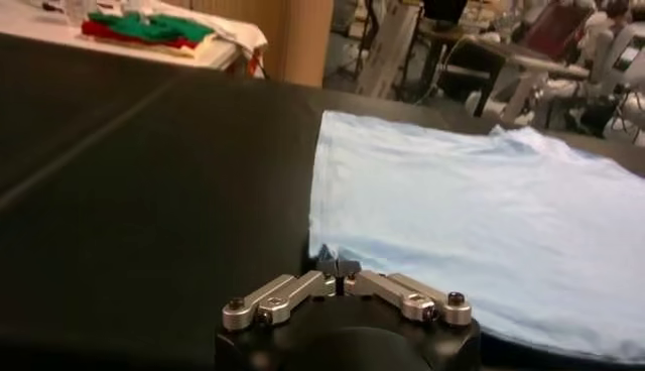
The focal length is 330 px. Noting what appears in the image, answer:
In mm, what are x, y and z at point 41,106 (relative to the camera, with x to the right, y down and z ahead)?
(-379, -108, 442)

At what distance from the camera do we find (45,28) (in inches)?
28.20

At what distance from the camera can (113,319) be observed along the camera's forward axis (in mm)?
227

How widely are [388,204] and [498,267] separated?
5.14 inches

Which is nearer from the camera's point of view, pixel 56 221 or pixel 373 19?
pixel 56 221

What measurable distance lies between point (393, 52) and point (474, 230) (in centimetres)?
236.0

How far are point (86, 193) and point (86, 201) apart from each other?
13 millimetres

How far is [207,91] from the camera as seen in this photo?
57.5 cm

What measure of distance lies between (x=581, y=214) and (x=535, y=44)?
1.721 m

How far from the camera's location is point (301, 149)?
0.461 metres

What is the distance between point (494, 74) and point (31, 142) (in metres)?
2.626

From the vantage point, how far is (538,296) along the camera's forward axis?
0.298 m

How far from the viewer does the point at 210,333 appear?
231 millimetres

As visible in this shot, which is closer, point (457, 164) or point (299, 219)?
point (299, 219)

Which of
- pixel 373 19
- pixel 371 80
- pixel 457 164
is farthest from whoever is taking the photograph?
pixel 373 19

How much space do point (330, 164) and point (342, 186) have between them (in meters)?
0.046

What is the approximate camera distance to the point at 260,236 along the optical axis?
0.314 m

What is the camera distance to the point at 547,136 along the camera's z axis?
2.195 feet

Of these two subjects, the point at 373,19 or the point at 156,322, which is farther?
the point at 373,19

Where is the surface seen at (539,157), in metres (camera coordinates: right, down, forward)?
(0.370, -0.049, 0.560)

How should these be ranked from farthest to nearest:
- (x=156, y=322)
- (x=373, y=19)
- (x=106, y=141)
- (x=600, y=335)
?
1. (x=373, y=19)
2. (x=106, y=141)
3. (x=600, y=335)
4. (x=156, y=322)

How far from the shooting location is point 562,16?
166.8 centimetres

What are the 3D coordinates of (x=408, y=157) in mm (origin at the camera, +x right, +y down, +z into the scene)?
(126, -42, 486)
